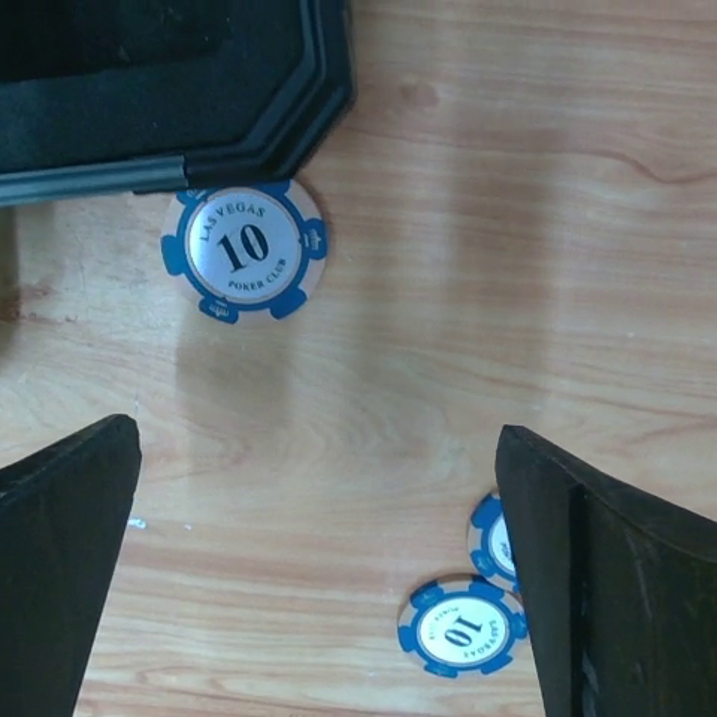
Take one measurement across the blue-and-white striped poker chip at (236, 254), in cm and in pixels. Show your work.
Physical span ≈ 4.0 cm
Edges: (164, 261), (327, 246)
Span in pixels = √((327 - 164)² + (261 - 246)²) = 164 px
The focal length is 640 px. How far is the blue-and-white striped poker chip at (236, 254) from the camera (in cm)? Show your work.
Distance from the camera = focal length · physical span / span in pixels = 640 · 4.0 / 164 = 15.6 cm
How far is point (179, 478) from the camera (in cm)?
18.3
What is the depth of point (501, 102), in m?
0.142
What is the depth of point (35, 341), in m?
0.168
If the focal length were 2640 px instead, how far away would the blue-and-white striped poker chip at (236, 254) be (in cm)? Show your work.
Distance from the camera = focal length · physical span / span in pixels = 2640 · 4.0 / 164 = 64.4 cm
